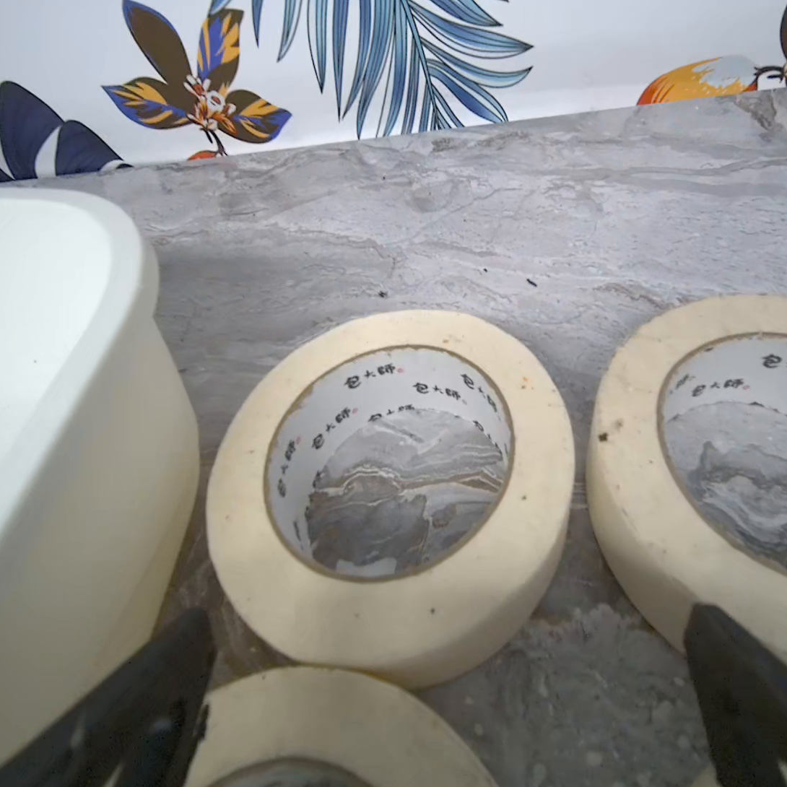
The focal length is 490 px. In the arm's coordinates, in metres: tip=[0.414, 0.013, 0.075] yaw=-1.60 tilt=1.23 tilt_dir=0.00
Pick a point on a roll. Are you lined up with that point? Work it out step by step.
Roll: at (409, 627)
Going straight down, the gripper lands at: (479, 706)
Offset right in the image ≈ -0.015 m
Offset up in the image ≈ 0.010 m
Image right, in the arm's axes = (cos(yaw), sin(yaw)) = (cos(-1.60), sin(-1.60)) = (-0.029, -1.000)
Image up, in the arm's axes = (-sin(yaw), cos(yaw)) = (1.000, -0.029)
Move = offset right × image right + offset up × image up = -0.015 × (-0.029, -1.000) + 0.010 × (1.000, -0.029) = (0.010, 0.015) m
New position = tip + move = (0.414, 0.013) + (0.010, 0.015) = (0.424, 0.028) m
Distance to move = √(0.010² + 0.015²) = 0.018 m
Lined up (within 0.02 m)? 0.018 < 0.02, so yes
